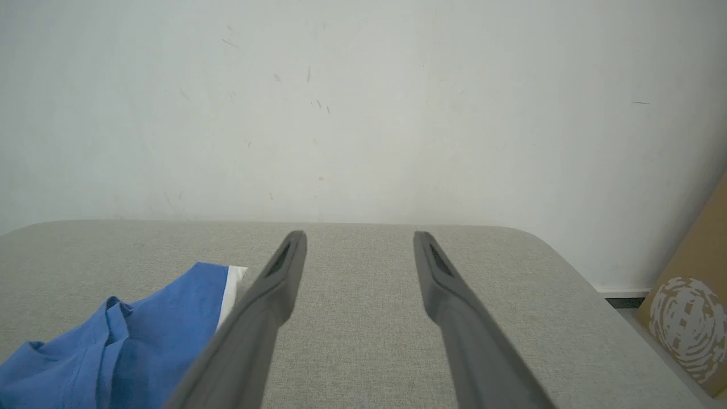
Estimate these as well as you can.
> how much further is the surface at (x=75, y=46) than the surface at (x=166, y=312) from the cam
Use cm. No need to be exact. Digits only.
27
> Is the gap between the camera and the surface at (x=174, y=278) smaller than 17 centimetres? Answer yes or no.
No
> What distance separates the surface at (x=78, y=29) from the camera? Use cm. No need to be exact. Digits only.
51
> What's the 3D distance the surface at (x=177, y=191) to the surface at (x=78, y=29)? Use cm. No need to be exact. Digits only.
36
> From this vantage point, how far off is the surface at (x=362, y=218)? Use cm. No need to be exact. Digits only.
69
